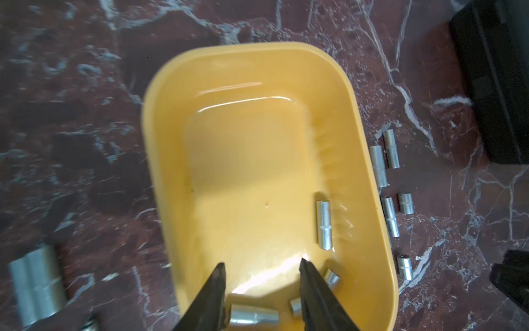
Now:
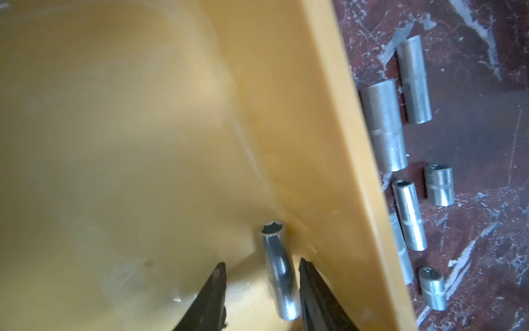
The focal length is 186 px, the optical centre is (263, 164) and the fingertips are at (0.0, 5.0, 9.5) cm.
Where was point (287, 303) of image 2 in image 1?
[326, 239]
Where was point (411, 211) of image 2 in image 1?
[390, 213]
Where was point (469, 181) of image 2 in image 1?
[425, 208]
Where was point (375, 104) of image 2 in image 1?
[372, 155]
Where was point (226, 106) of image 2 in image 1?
[310, 143]
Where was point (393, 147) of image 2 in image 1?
[380, 175]
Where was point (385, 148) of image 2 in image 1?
[377, 175]
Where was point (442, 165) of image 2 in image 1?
[407, 192]
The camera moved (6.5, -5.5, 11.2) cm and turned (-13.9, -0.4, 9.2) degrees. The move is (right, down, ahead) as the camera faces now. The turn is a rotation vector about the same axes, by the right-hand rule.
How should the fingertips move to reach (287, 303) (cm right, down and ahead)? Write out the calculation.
In image 1: (326, 239)
Lens distortion: small
Corrected for the turn = (326, 239) rotated by (13.9, 0.4, -9.2) degrees = (331, 180)
Shift in y = 180 - 303 = -123 px
Pixels from centre = 180 - 164 = 16 px
Depth = (focal length * move down - pixels from centre * move ahead) / shift = (186 * (-5.5) - 16 * 11.2) / (-123) = (-1023 - 179.2) / (-123) = -1202.2 / (-123) = 9.8 cm
Right of the camera: about 1.2 cm
Down from the camera: about 6.8 cm
From the fingertips = (right, down, depth) - fingertips = (1.2, 6.8, 9.8) - (0.0, 5.0, 9.5) = (1.2, 1.8, 0.3) cm
Is that point where the fingertips would close? maybe
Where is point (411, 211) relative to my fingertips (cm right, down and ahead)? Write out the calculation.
In image 1: (390, 213)
Lens distortion: small
Corrected for the turn = (390, 213) rotated by (13.9, 0.4, -9.2) degrees = (392, 147)
Shift in y = 147 - 211 = -64 px
Pixels from centre = 147 - 164 = -17 px
Depth = (focal length * move down - pixels from centre * move ahead) / shift = (186 * (-5.5) - (-17) * 11.2) / (-64) = (-1023 - (-190.4)) / (-64) = -832.6 / (-64) = 13.0 cm
Right of the camera: about 10.4 cm
Down from the camera: about 3.1 cm
From the fingertips = (right, down, depth) - fingertips = (10.4, 3.1, 13.0) - (0.0, 5.0, 9.5) = (10.4, -1.9, 3.5) cm
Is that point where the fingertips would close? no
